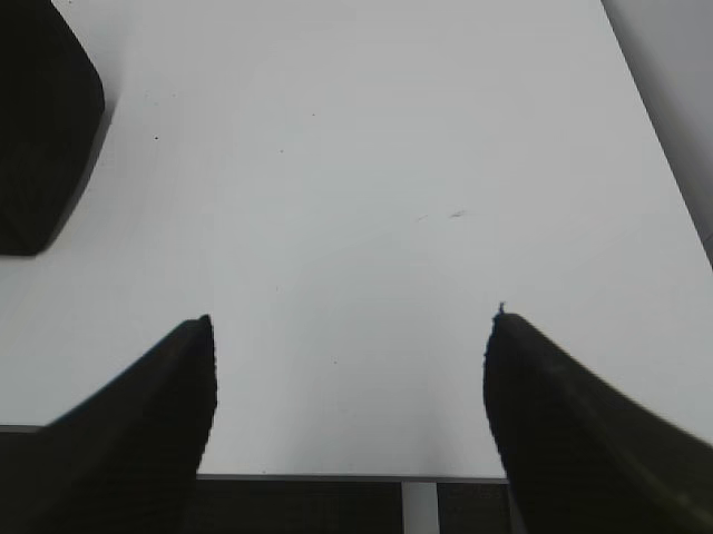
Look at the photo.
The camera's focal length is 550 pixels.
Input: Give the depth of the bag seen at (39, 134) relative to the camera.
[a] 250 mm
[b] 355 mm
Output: b
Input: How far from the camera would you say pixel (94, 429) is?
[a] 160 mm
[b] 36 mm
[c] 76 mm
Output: c
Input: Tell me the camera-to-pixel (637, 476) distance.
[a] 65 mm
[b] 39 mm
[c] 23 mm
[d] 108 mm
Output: a
